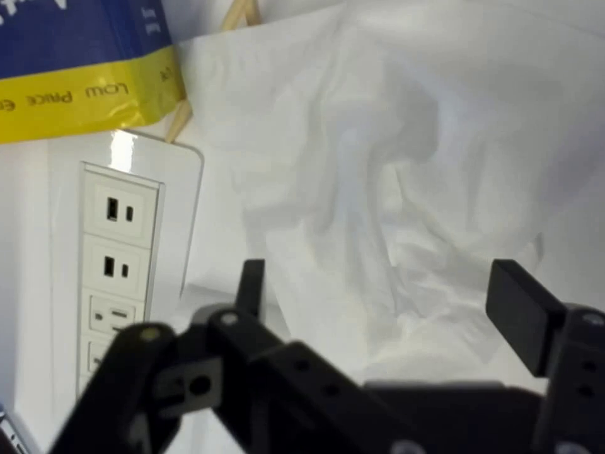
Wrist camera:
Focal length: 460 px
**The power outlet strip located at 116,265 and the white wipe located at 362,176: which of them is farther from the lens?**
I think the power outlet strip.

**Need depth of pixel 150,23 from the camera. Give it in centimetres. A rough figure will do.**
I'd say 18 cm.

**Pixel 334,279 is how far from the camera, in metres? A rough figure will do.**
It's roughly 0.26 m from the lens.

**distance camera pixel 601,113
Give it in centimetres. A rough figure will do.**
Approximately 21 cm.

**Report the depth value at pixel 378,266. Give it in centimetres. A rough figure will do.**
Pixel 378,266 sits about 25 cm away.

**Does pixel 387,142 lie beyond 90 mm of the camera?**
Yes

